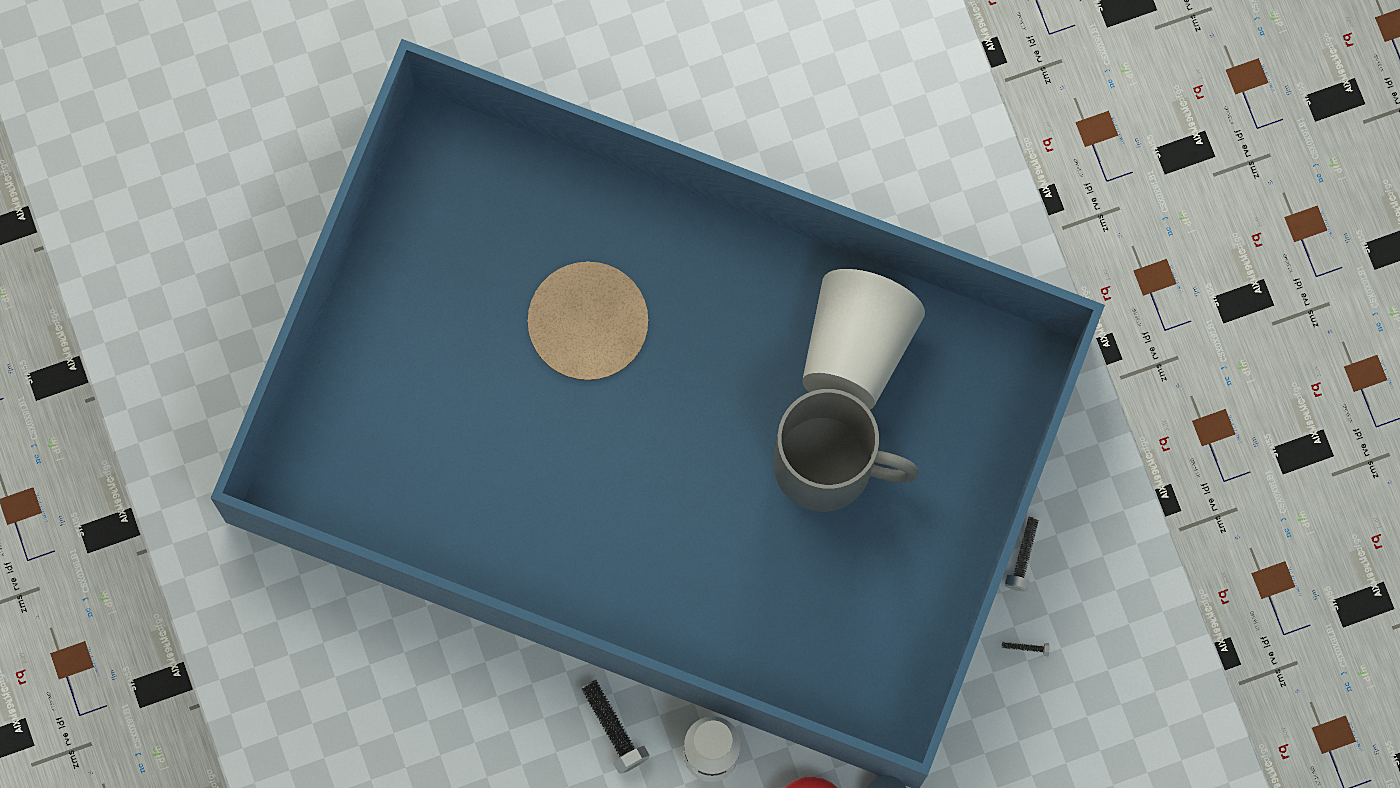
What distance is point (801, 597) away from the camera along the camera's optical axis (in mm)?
3359

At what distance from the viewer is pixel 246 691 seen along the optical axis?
3.34 m

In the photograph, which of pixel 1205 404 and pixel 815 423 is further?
pixel 1205 404

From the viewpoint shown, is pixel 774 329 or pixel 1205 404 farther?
pixel 1205 404

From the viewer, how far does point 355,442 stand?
3.38m

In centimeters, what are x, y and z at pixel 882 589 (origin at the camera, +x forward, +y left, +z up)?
(336.1, -14.8, -15.8)

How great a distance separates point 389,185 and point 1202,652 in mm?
766

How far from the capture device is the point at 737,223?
3417mm

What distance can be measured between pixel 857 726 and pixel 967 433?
0.26 metres

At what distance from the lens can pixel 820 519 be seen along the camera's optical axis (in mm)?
3371

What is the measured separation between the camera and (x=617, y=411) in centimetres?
338.6

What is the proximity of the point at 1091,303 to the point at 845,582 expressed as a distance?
0.30 m

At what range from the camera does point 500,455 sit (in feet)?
11.08

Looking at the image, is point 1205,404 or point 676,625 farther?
point 1205,404

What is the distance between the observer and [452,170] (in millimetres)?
3423

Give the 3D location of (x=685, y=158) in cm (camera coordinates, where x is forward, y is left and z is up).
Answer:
(331.7, 1.2, 18.8)

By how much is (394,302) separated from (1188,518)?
105.5 cm
